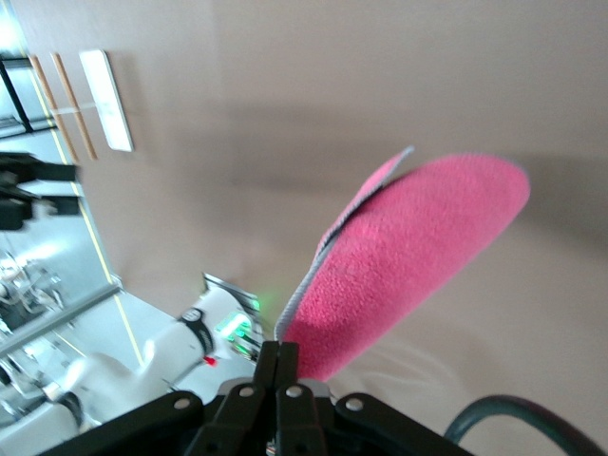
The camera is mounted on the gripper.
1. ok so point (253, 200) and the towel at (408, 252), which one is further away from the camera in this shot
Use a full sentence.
In terms of distance to the camera, between point (253, 200) and the towel at (408, 252) the larger belongs to point (253, 200).
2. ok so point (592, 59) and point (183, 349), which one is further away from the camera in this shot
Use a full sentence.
In terms of distance to the camera, between point (592, 59) and point (183, 349) the larger belongs to point (183, 349).
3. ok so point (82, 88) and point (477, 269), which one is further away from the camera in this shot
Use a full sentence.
In terms of distance to the camera, between point (82, 88) and point (477, 269) the larger belongs to point (82, 88).
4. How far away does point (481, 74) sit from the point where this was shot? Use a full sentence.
The distance between the lens and point (481, 74) is 45.0 centimeters.
